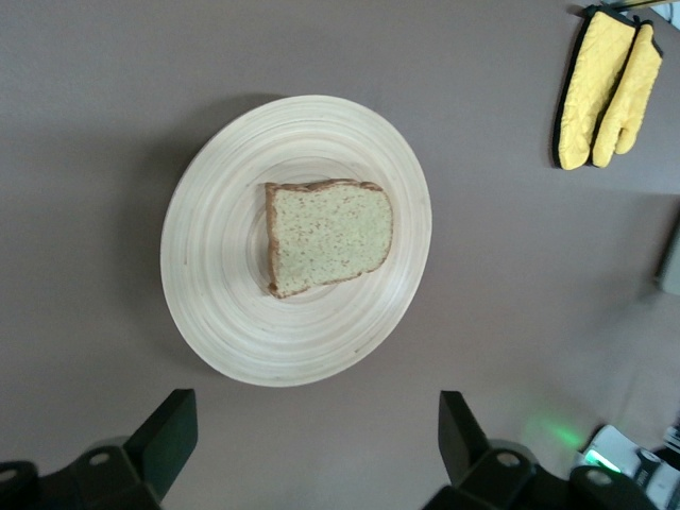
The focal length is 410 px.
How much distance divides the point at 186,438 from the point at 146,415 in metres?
0.319

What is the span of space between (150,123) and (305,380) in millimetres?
298

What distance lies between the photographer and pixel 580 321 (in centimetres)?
88.9

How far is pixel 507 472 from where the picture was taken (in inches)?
3.91

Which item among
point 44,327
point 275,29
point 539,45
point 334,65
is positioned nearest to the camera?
point 44,327

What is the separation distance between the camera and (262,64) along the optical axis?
0.381 m

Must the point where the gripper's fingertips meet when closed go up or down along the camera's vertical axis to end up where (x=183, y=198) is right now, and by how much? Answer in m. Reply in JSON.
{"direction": "up", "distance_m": 0.112}

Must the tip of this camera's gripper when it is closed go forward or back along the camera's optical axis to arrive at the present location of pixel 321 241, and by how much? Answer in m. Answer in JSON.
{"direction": "forward", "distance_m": 0.266}

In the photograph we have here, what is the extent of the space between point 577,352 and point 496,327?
35.1 cm

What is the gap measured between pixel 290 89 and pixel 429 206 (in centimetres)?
20.1

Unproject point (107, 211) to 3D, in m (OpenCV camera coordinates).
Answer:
(-0.198, -0.040, 0.344)

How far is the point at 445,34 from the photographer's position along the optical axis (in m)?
0.483

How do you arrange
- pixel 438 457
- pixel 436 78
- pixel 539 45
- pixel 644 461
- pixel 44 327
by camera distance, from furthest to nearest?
pixel 644 461 → pixel 438 457 → pixel 539 45 → pixel 436 78 → pixel 44 327

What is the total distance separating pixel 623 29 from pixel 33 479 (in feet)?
2.749

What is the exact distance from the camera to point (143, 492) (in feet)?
0.278

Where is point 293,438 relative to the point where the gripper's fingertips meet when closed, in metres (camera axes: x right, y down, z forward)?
(-0.054, 0.168, 0.365)

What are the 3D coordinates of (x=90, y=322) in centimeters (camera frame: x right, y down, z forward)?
(-22.3, 5.5, 36.0)

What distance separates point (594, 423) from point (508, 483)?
4.167 ft

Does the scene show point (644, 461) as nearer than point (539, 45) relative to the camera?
No

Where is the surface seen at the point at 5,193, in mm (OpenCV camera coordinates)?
(-251, -49, 304)

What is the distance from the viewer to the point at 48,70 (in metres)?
0.298

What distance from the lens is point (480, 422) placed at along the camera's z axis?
77.1cm

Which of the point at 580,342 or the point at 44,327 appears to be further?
the point at 580,342

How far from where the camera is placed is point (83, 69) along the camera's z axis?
12.14 inches

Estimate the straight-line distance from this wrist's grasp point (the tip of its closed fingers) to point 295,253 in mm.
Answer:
266

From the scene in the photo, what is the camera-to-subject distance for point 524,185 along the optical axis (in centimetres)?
64.3

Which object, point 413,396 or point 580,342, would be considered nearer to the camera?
point 413,396
